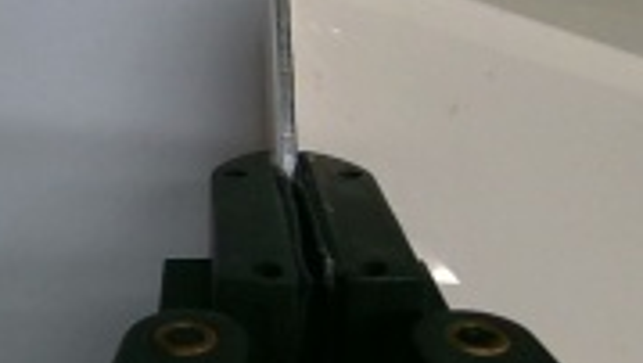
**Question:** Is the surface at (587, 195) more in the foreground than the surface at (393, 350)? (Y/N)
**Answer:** N

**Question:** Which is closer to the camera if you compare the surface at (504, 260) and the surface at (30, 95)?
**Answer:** The surface at (30, 95) is nearer.

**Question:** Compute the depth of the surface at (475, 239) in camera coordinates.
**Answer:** Estimated at 13.9 cm.

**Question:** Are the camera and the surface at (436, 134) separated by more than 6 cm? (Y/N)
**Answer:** Y

